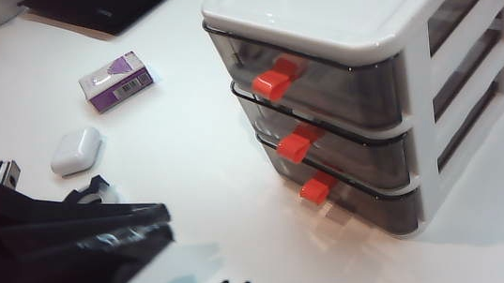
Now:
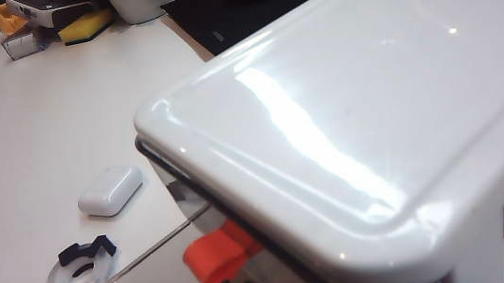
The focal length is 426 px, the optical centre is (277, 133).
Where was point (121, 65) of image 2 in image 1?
[4, 65]
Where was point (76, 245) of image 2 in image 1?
[74, 191]
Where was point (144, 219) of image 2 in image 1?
[120, 160]
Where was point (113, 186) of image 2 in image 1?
[80, 144]
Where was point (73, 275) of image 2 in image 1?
hidden
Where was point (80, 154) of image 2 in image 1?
[14, 143]
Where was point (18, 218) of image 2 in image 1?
out of view
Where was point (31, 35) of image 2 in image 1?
out of view
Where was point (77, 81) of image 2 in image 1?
out of view
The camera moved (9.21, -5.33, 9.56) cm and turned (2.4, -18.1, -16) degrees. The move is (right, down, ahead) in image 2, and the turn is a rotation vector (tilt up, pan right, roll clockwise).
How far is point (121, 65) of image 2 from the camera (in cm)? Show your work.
In image 1: (4, 65)
Lens distortion: small
Without the rotation = (4, 65) rotated by (-2.4, 18.1, 16) degrees = (188, 45)
Shift in x = 188 - 121 = 67 px
Pixels from centre = 188 - 277 = -89 px
Depth = (focal length * move right - pixels from centre * move ahead) / shift = (426 * 9.21 - (-89) * 9.56) / 67 = (3923.46 - (-850.84)) / 67 = 4774.3 / 67 = 71.3 cm
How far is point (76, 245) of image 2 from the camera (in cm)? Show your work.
In image 1: (74, 191)
Lens distortion: small
Without the rotation = (74, 191) rotated by (-2.4, 18.1, 16) degrees = (210, 167)
Shift in x = 210 - 76 = 134 px
Pixels from centre = 210 - 277 = -67 px
Depth = (focal length * move right - pixels from centre * move ahead) / shift = (426 * 9.21 - (-67) * 9.56) / 134 = (3923.46 - (-640.52)) / 134 = 4563.98 / 134 = 34.1 cm
